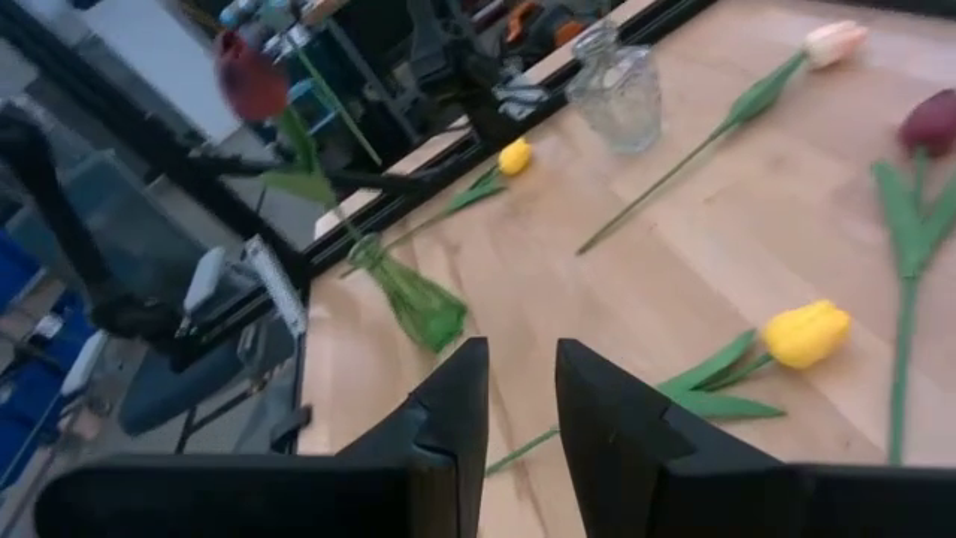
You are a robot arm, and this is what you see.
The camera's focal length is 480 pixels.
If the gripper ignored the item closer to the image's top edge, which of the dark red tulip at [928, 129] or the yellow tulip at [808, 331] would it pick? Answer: The yellow tulip
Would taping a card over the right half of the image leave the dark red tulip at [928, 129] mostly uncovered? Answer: No
